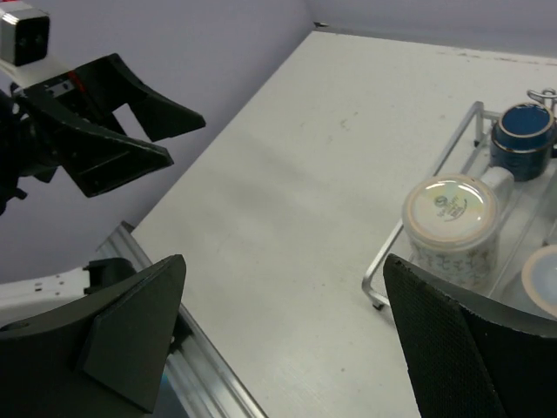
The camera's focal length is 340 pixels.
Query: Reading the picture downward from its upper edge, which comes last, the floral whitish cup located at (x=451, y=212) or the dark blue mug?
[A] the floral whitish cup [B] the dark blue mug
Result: [A] the floral whitish cup
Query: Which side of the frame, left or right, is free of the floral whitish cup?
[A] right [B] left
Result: [B] left
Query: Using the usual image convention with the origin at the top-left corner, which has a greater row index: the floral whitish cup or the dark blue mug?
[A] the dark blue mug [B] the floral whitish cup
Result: [B] the floral whitish cup
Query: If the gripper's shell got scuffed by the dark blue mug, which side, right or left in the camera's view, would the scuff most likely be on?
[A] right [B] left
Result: [A] right
